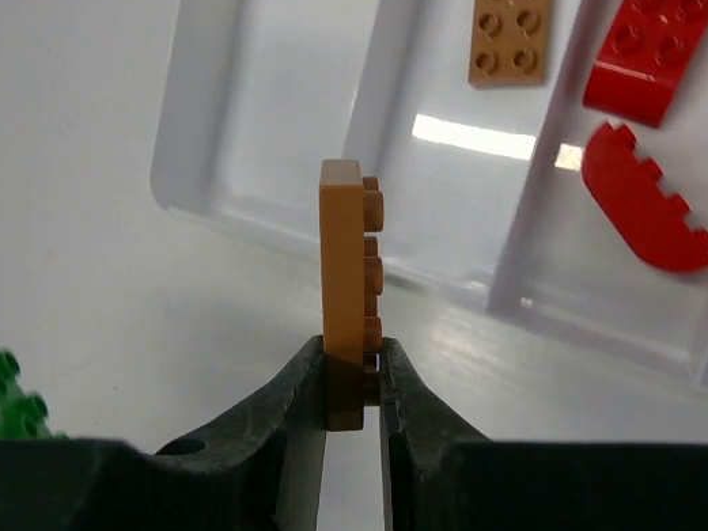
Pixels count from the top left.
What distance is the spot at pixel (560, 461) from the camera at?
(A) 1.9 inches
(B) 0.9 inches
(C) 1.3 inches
(C) 1.3 inches
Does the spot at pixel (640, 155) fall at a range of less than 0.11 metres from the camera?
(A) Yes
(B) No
(B) No
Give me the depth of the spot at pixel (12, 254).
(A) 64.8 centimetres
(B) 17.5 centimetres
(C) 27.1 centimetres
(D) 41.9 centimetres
(D) 41.9 centimetres
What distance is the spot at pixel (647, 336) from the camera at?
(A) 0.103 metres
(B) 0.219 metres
(B) 0.219 metres
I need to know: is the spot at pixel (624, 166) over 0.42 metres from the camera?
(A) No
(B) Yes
(A) No
